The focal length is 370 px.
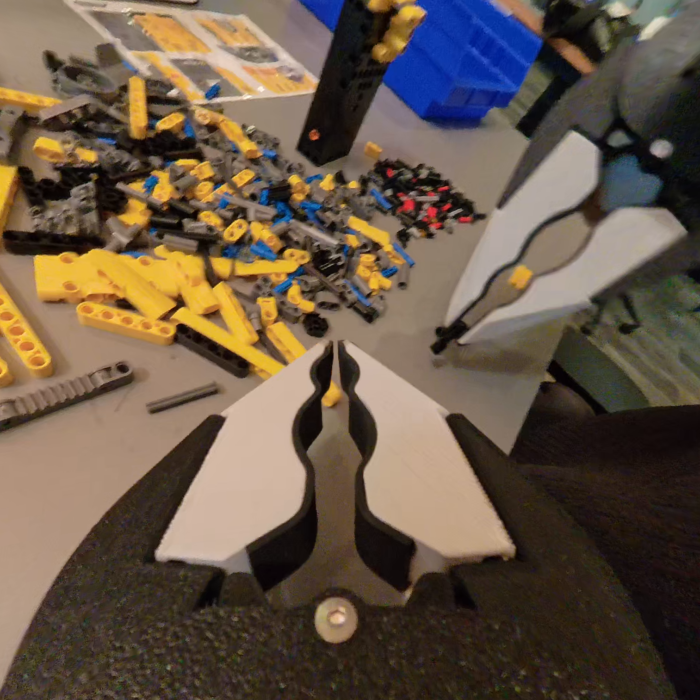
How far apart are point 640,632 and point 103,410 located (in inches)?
6.83

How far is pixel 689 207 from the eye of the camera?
16.1cm

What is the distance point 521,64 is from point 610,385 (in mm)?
467

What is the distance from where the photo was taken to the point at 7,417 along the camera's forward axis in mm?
125

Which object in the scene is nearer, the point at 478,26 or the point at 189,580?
the point at 189,580

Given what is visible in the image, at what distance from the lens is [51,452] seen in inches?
5.18

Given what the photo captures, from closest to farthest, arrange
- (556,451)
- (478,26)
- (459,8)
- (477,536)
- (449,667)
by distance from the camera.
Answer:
(449,667) < (477,536) < (556,451) < (459,8) < (478,26)

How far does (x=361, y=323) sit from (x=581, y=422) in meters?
0.17

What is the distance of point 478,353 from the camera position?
0.28 meters

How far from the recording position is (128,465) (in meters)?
0.14

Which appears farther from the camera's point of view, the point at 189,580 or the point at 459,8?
the point at 459,8

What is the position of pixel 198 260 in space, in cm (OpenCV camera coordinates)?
(-8.3, -4.6, 20.4)

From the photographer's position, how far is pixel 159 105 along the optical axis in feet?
0.90

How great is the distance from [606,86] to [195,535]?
8.67 inches

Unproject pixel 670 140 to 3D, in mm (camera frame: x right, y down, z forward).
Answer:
(124, -79, 158)

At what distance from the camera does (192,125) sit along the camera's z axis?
0.28 m

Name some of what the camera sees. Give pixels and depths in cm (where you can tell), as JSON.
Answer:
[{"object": "grey toothed rack", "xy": [48, 397], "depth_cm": 13.6}, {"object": "tall black block", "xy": [344, 82], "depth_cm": 29.0}, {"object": "grey table", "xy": [39, 515], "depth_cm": 11.9}, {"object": "dark axle", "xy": [182, 397], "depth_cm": 16.0}, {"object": "blue bin", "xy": [414, 34]}]

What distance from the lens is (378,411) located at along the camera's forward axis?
97mm
